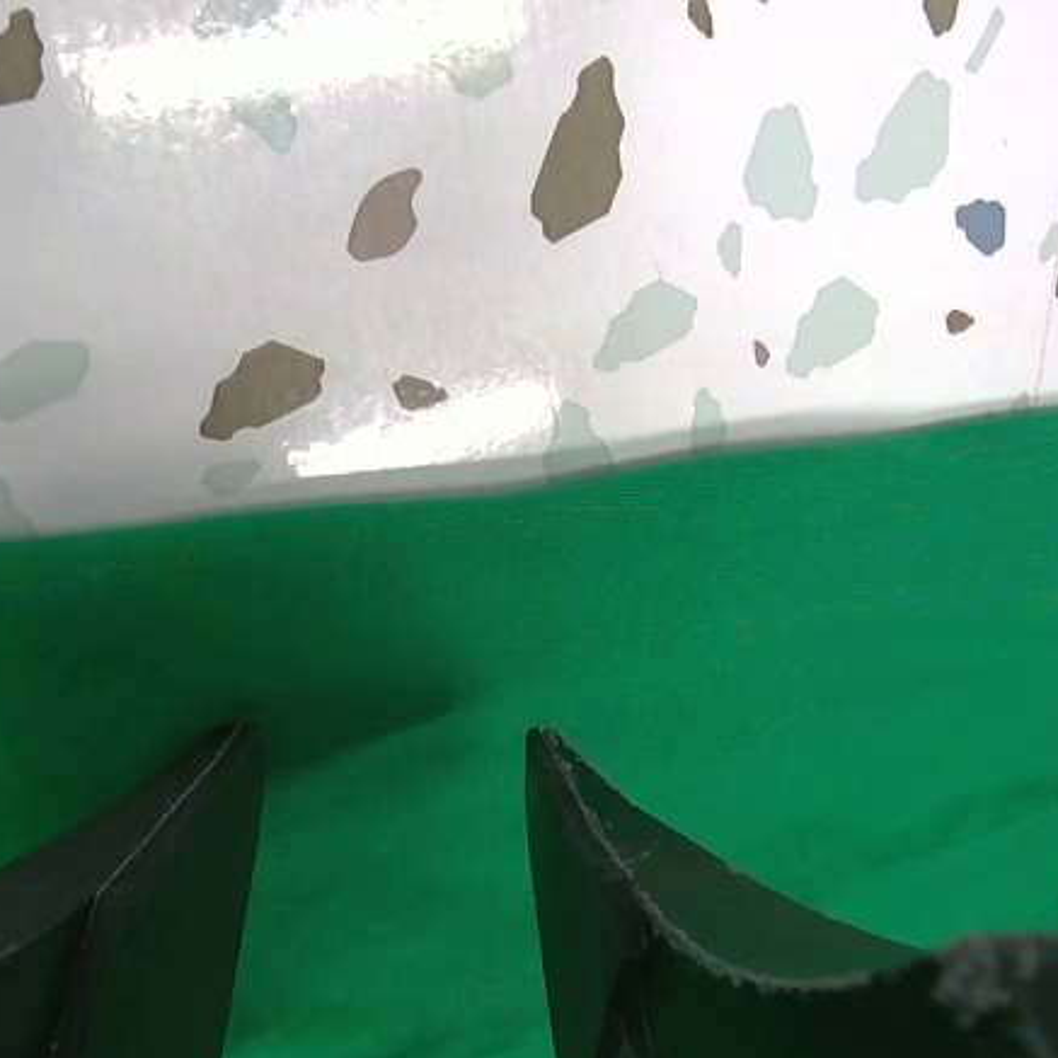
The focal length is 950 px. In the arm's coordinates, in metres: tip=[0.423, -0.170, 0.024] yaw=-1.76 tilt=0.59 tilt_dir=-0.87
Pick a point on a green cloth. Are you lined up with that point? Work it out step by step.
Green cloth: pixel (892, 667)
Spot straight below the gripper: (366, 712)
Gap right in the picture ≈ 0.125 m
Gap up in the picture ≈ -0.017 m (measured parallel to the ground, though from here the point appears above the landing spot)
Picture right, in the arm's axes = (cos(yaw), sin(yaw)) = (cos(-1.76), sin(-1.76)) = (-0.188, -0.982)
Picture up, in the arm's axes = (-sin(yaw), cos(yaw)) = (0.982, -0.188)
Move = gap right × picture right + gap up × picture up = 0.125 × (-0.188, -0.982) + (-0.017) × (0.982, -0.188) = (-0.040, -0.120) m
New position = tip + move = (0.423, -0.170) + (-0.040, -0.120) = (0.383, -0.290) m
Length of the move = √((-0.040)² + (-0.120)²) = 0.126 m
Lined up (within 0.02 m)? 0.126 ≥ 0.02, so no
